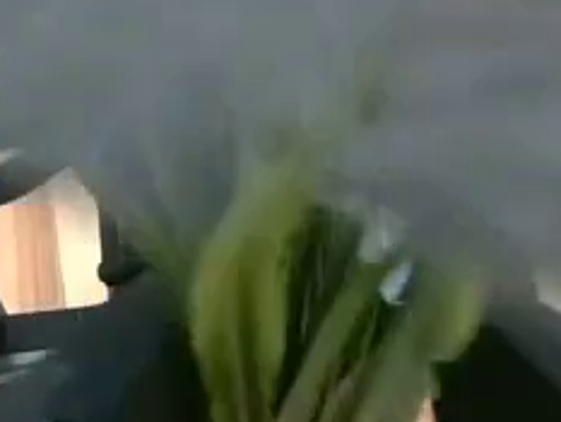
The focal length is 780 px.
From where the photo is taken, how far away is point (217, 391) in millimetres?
89

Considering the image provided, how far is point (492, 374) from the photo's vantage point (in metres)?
0.083

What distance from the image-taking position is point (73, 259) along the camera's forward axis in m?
0.464

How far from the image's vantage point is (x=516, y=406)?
78 mm
